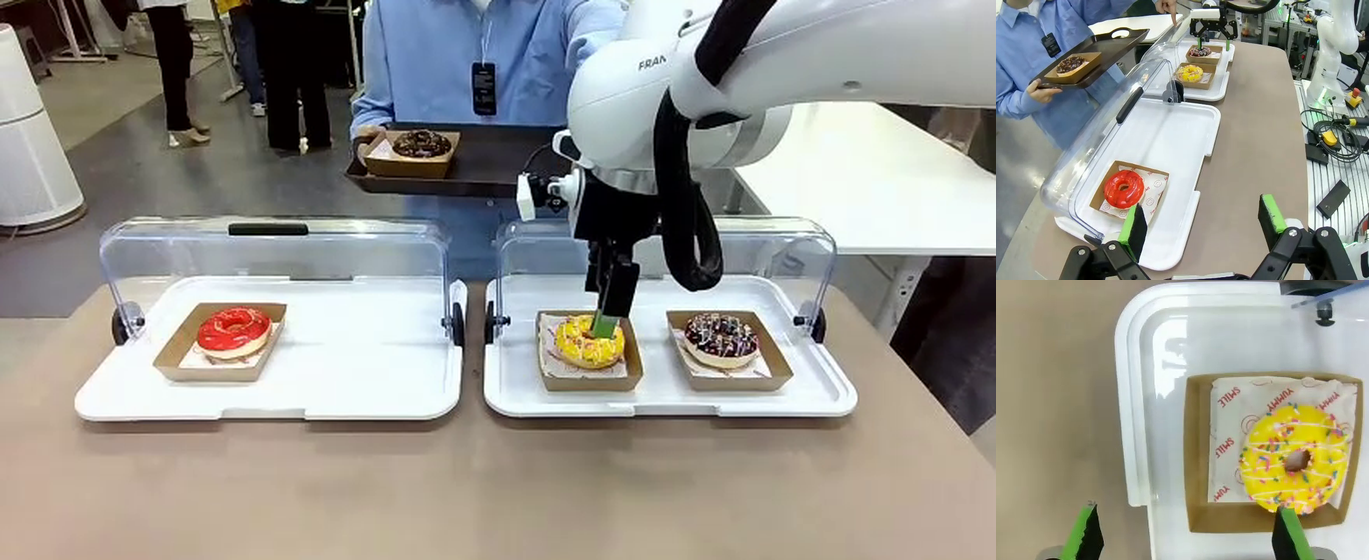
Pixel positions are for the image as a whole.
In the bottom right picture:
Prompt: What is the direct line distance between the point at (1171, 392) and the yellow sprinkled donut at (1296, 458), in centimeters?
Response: 12 centimeters

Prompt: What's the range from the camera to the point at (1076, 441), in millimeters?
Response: 278 millimeters

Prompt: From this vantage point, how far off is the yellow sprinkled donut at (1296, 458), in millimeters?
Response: 254 millimeters

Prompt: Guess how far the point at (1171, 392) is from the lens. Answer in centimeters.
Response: 26 centimeters

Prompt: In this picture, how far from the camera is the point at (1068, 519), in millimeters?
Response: 297 millimeters

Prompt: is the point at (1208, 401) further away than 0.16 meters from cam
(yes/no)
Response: yes

